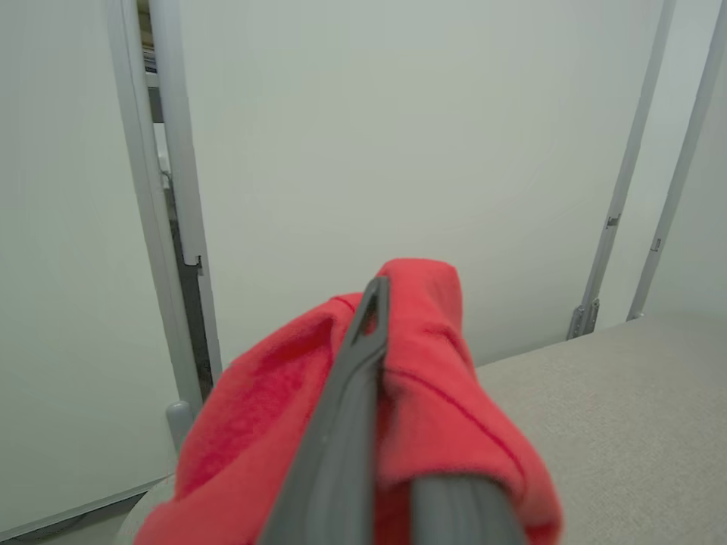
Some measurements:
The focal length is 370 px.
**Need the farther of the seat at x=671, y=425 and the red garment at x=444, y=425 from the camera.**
seat

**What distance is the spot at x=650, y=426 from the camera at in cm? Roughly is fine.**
44

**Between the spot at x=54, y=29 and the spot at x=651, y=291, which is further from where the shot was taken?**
spot at x=651, y=291

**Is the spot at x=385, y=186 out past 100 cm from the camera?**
nope

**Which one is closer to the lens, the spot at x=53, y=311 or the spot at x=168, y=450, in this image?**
spot at x=53, y=311

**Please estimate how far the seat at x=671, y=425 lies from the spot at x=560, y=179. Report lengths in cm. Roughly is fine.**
55

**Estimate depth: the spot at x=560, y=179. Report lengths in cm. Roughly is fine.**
80

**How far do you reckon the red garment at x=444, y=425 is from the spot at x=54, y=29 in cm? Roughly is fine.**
58

